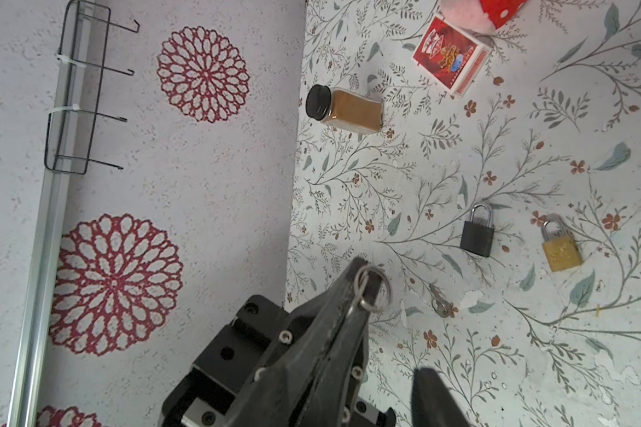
Which way the spice jar moves to reach the brass padlock at pixel x=562, y=249, left or right in the image: right.
The vertical direction in the image that takes the gripper away from the red card box at pixel x=452, y=56 is down.
From the camera's view, relative to the spice jar, the red card box at pixel x=452, y=56 is on the right.
toward the spice jar, the camera-relative depth direction for the brass padlock at pixel x=562, y=249: farther
Direction to move the gripper sideways, away from the black padlock at pixel x=476, y=234: left.
The answer for where the black padlock at pixel x=476, y=234 is vertically in the image relative to the spice jar is down.
The way the brass padlock at pixel x=562, y=249 must go, vertically in the frame, to land at the spice jar is up.
